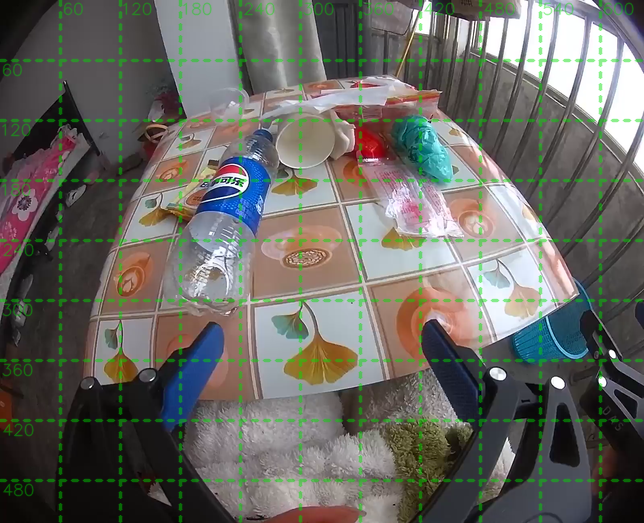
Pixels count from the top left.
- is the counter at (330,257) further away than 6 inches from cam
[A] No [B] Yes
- B
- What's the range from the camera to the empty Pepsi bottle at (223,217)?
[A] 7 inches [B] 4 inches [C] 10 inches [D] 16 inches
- A
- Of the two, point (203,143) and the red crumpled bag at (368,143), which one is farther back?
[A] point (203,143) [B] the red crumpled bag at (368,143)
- A
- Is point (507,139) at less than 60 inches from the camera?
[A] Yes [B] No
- A
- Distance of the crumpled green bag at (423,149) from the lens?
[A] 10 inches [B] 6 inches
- A
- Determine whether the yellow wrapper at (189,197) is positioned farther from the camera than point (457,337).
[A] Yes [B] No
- A
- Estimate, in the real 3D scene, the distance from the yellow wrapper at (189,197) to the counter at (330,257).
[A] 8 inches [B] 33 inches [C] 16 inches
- A
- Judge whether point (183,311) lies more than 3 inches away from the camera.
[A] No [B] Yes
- B
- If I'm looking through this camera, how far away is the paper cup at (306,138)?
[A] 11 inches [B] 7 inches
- A
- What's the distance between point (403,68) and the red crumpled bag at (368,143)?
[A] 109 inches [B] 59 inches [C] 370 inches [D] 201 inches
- B
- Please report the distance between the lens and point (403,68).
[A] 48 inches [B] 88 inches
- A
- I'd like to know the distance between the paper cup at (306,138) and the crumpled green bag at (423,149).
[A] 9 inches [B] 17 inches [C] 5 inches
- C
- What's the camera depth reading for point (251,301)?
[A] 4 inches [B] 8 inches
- B
